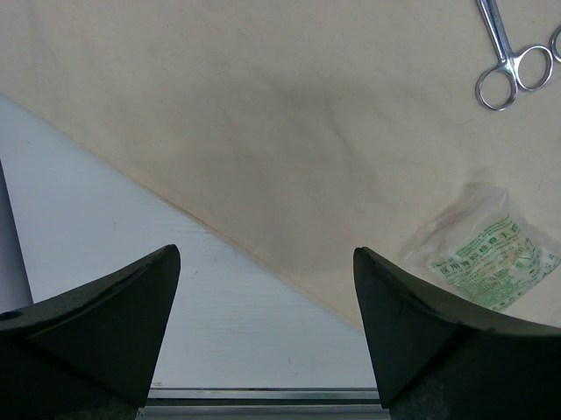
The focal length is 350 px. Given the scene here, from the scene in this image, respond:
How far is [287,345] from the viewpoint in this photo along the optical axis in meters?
0.319

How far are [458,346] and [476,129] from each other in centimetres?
24.1

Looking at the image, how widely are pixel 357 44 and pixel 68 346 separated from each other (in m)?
0.238

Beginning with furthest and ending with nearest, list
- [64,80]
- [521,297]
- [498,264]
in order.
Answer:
[521,297] > [498,264] > [64,80]

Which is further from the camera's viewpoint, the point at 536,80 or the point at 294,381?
the point at 294,381

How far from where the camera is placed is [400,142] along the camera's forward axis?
257 millimetres

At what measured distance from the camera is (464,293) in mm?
281

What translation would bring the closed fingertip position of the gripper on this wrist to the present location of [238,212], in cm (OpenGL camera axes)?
(-2.6, 1.8, -12.1)

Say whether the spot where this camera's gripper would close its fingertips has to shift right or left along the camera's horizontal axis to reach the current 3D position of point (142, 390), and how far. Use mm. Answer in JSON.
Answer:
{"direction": "left", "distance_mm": 39}

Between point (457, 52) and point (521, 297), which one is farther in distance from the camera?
point (521, 297)

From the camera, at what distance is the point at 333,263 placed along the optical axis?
0.946 ft

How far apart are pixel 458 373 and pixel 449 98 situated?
0.771 ft

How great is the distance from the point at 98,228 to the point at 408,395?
0.851ft

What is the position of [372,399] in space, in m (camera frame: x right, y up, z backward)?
(0.096, -0.188, -0.346)

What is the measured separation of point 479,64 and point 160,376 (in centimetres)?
37.4

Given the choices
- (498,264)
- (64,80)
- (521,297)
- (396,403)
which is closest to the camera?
(396,403)

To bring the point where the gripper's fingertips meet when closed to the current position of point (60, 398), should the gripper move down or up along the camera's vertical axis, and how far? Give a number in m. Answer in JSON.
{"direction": "down", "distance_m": 0.021}

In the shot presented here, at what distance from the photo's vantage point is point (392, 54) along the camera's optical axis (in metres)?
0.237

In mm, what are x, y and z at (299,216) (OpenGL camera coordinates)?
(16, -2, -273)

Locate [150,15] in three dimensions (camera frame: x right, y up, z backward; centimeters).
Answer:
(-8.3, 12.9, -22.1)

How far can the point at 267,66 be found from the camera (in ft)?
0.774

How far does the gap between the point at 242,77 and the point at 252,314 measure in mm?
196

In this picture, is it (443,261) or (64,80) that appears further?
(443,261)

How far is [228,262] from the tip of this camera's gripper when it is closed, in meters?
0.145

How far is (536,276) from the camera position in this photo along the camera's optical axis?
0.270m

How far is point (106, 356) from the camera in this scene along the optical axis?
0.088 m

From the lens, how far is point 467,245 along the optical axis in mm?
261
